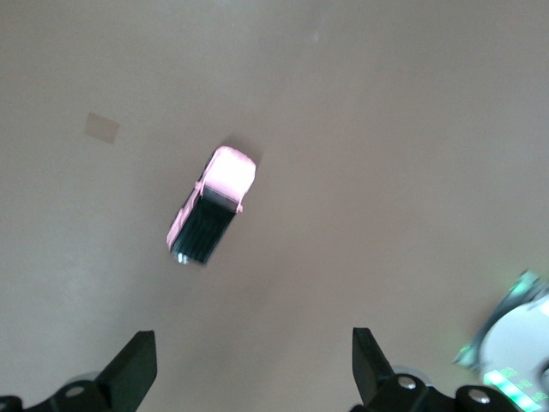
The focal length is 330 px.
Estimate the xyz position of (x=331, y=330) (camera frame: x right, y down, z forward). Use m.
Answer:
(0.080, 0.176, 0.486)

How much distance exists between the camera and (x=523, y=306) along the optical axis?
0.560 metres

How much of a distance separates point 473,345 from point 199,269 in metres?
0.492

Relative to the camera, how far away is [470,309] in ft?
1.771

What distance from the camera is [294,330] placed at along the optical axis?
47.1 cm

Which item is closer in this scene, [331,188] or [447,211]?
[331,188]

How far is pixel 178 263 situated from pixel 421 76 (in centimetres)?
36.9

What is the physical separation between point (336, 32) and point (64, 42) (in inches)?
10.67

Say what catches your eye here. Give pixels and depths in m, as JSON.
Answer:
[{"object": "jeep", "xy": [212, 215], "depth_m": 0.343}]

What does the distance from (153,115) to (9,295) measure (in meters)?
0.258

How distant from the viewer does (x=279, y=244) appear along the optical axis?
0.424 meters

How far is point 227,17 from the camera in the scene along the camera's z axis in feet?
1.089

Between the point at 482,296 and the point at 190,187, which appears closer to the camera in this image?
the point at 190,187

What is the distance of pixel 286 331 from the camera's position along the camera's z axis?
18.43 inches

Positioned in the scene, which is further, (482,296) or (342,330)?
(482,296)

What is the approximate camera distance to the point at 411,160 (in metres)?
0.429

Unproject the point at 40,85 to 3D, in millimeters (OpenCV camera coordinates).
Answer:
(-226, -119, 315)

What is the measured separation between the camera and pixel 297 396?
20.13 inches
